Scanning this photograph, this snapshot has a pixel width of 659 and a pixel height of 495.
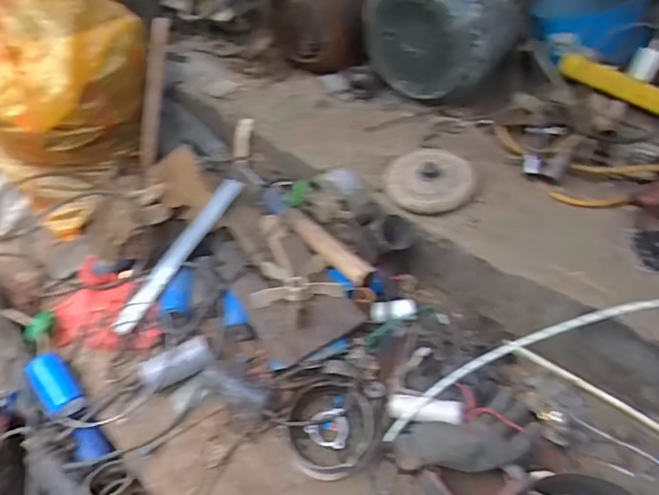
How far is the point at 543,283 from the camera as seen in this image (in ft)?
2.531

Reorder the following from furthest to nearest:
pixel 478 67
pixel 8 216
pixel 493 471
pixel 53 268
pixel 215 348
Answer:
1. pixel 8 216
2. pixel 53 268
3. pixel 478 67
4. pixel 215 348
5. pixel 493 471

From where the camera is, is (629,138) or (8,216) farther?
(8,216)

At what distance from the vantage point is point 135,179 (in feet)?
3.066

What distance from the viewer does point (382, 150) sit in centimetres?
100.0

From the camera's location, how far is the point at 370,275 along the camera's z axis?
852mm

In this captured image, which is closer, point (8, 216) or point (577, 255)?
point (577, 255)

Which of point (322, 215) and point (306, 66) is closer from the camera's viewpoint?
point (322, 215)

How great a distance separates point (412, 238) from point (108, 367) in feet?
1.781

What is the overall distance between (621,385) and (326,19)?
0.849 metres

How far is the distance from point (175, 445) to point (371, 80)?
0.765 m

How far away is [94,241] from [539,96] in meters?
0.818

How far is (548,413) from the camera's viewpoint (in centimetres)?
70.7

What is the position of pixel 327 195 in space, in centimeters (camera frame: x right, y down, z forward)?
(-0.3, -8.8, 90.5)

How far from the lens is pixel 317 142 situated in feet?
3.392

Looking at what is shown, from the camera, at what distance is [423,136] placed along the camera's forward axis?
0.984 m

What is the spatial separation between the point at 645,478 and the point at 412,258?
44.8 centimetres

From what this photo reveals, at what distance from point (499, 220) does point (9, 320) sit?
2.772ft

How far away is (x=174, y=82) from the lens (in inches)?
49.29

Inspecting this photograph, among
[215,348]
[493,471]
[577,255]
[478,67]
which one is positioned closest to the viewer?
[493,471]

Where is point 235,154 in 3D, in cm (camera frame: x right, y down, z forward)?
(-19.9, -19.5, 112.6)

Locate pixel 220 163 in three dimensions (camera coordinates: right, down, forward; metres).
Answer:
(-0.229, -0.176, 1.118)

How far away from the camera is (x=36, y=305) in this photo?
1.018 meters
